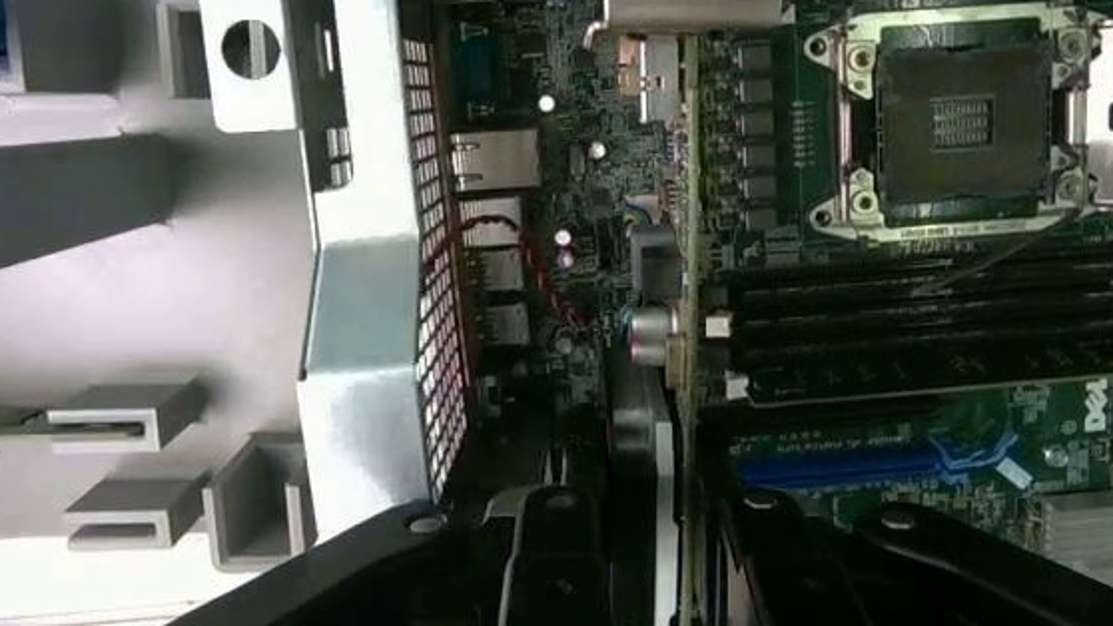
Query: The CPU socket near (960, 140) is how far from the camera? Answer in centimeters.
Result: 25.8 cm.
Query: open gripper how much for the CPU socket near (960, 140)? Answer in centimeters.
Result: 8.0 cm.
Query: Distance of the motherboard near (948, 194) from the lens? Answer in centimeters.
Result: 26.0 cm.
